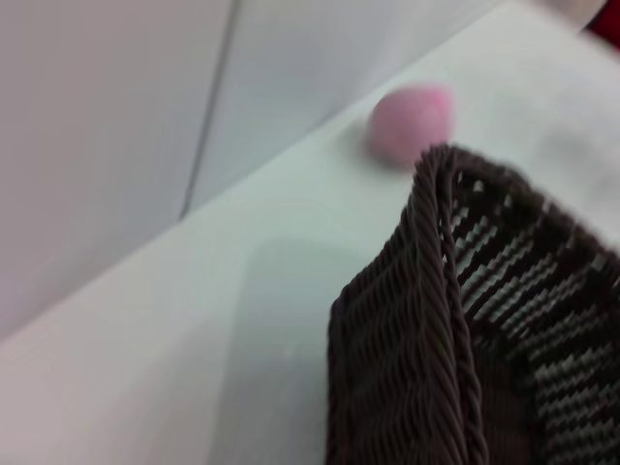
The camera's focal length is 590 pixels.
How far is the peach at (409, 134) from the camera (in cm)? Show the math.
True size: about 6.7 cm
Edges: (409, 85), (409, 170)
Apparent size = 170 - 85 = 85 px
Distance from the camera = focal length * true size / apparent size = 590 * 6.7 / 85 = 46.5 cm
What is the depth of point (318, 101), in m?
0.444
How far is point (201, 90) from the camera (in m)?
0.301
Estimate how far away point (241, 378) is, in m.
0.324
